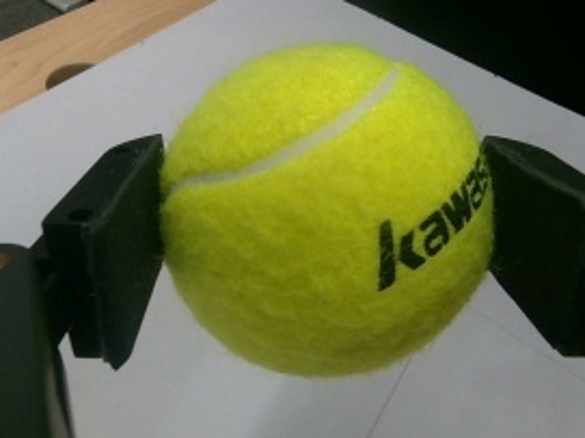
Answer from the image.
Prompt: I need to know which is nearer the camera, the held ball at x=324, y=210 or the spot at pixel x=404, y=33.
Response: The held ball at x=324, y=210

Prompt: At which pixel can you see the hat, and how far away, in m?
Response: Hat not visible

